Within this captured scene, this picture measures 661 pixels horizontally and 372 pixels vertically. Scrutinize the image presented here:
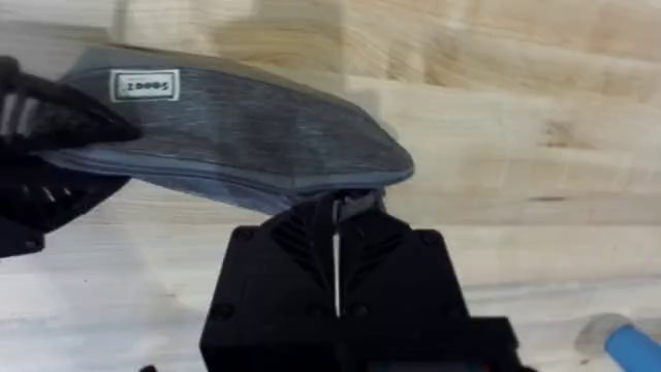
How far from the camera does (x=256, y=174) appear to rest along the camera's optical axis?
8.77 inches

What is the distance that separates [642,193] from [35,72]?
1.917 feet

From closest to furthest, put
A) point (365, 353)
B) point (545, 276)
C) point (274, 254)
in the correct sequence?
point (365, 353), point (274, 254), point (545, 276)

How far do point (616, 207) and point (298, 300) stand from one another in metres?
0.450

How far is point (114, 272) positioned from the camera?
0.315 metres

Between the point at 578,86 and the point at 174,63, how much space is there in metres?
0.345

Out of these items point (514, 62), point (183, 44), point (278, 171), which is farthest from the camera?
point (514, 62)

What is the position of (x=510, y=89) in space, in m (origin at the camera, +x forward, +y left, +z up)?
(0.332, -0.155, 0.080)

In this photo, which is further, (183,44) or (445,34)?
(445,34)

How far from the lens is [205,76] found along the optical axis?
0.231 metres

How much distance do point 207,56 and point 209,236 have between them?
148mm

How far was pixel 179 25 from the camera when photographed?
251mm

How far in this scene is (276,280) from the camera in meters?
0.138

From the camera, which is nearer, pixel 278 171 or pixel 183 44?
pixel 278 171

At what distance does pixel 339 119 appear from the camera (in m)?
0.228

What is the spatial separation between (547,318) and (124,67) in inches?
21.36

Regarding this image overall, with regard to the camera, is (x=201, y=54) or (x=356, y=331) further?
(x=201, y=54)

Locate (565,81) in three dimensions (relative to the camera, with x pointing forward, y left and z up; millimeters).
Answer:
(343, -209, 90)

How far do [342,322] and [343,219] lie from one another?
0.216ft

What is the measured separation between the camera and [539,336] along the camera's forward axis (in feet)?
1.653

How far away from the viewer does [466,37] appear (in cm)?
30.2

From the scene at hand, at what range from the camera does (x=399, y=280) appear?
14.0 cm

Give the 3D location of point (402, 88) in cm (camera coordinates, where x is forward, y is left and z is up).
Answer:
(30.8, -5.5, 7.5)
